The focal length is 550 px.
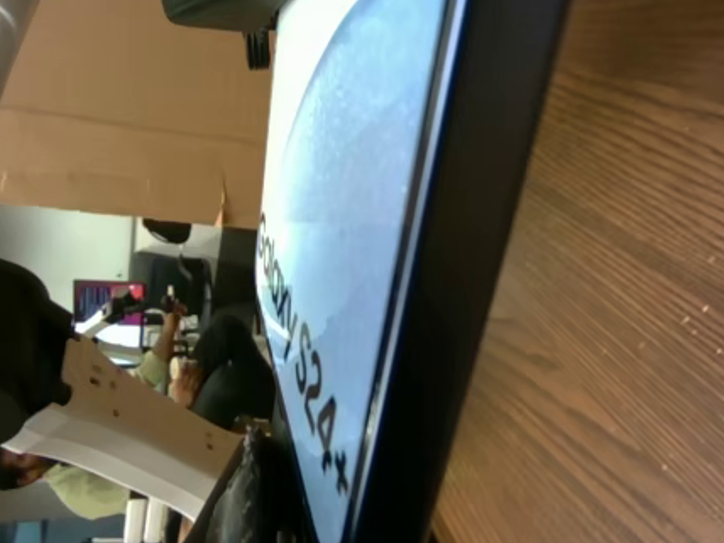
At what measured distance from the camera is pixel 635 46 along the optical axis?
31.4 cm

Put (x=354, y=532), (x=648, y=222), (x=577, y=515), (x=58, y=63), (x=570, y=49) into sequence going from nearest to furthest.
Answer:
(x=354, y=532), (x=648, y=222), (x=577, y=515), (x=570, y=49), (x=58, y=63)

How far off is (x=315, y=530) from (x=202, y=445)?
1.116 feet

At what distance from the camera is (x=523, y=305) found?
383mm

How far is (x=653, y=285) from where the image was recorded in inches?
11.64

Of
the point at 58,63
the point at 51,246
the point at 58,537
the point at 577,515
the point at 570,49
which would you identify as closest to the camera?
the point at 577,515

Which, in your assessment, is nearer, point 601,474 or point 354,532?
point 354,532

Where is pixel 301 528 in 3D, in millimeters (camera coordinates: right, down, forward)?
(-7, 32, 67)

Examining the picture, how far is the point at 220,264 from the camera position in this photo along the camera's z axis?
354.3 centimetres

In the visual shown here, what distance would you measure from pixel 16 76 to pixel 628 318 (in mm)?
830

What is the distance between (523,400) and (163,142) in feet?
2.253

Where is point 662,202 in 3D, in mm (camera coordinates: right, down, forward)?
(151, -35, 294)

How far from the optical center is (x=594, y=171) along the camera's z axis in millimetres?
334

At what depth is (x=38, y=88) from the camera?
0.754 m

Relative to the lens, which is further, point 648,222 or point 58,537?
point 58,537

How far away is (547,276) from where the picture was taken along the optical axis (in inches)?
14.37

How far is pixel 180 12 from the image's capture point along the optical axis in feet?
0.354

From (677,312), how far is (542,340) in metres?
0.094

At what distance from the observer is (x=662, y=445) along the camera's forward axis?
0.285 metres

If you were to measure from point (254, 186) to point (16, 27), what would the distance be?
0.728 metres

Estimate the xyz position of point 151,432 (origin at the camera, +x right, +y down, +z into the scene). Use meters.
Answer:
(-0.134, 0.103, 0.338)

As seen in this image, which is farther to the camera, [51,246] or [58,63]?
[51,246]

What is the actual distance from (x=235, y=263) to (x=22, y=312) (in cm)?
335.0
